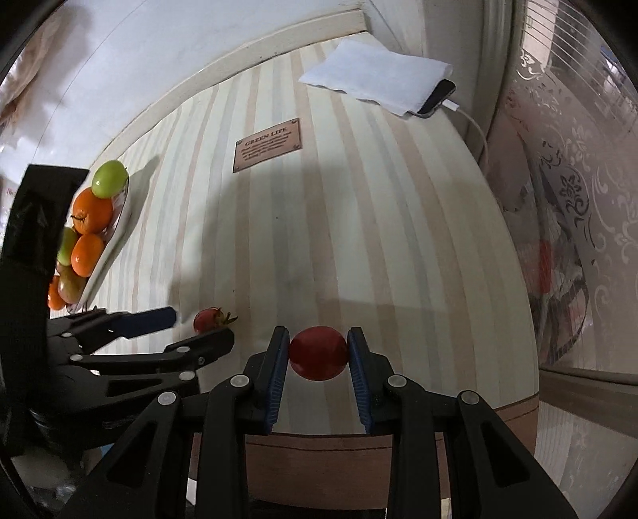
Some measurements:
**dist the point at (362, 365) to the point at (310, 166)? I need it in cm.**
Approximately 16.6 cm

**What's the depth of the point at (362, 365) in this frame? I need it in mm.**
Approximately 84 mm

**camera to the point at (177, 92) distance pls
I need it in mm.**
Approximately 303 mm

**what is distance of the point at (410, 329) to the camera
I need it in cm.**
Approximately 14.0 cm

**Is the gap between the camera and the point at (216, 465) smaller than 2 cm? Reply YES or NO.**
NO

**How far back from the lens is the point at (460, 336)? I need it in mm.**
Approximately 130 mm

